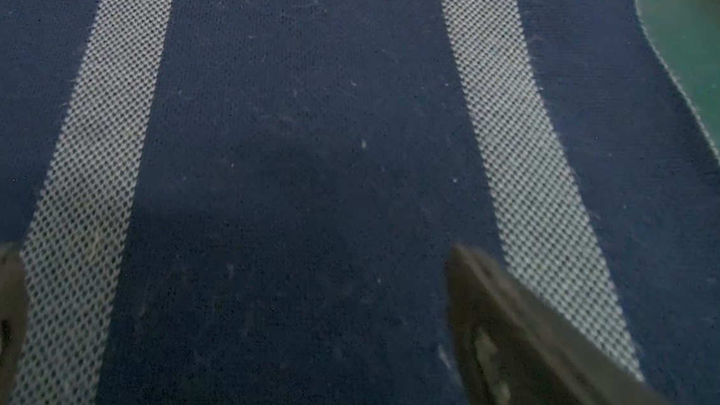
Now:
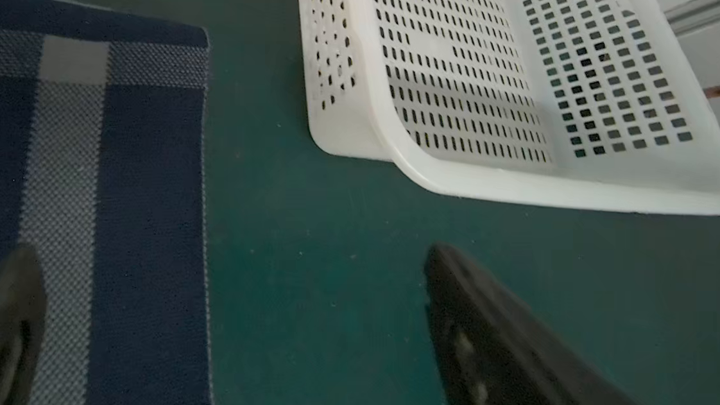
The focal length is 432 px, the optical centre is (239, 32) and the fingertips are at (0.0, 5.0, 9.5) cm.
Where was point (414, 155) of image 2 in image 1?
out of view
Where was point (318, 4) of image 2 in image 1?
out of view
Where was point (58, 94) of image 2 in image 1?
out of view
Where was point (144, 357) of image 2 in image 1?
[686, 275]
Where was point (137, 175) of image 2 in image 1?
[579, 61]
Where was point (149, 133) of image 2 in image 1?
[576, 18]
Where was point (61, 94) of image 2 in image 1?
out of view
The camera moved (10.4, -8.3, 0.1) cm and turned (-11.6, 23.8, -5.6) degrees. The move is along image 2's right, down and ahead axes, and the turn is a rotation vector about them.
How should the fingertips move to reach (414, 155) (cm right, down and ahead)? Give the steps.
Match in image 1: out of view, so can't triangulate
Estimated depth ≈ 18.1 cm
Right of the camera ≈ 7.3 cm
Down from the camera ≈ 4.8 cm
From the fingertips = (right, down, depth) - fingertips = (7.3, 4.8, 18.1) - (0.0, 5.0, 9.5) = (7.3, -0.2, 8.6) cm
Between the fingers? no
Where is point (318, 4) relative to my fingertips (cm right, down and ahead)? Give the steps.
Match in image 1: out of view, so can't triangulate
Estimated depth ≈ 28.4 cm
Right of the camera = (x - centre x) × depth / focal length = (318 - 239) × 28.4 / 432 = 5.2 cm
Down from the camera = (y - centre y) × depth / focal length = (4 - 32) × 28.4 / 432 = -1.8 cm
From the fingertips = (right, down, depth) - fingertips = (5.2, -1.8, 28.4) - (0.0, 5.0, 9.5) = (5.2, -6.8, 18.9) cm
Between the fingers? no
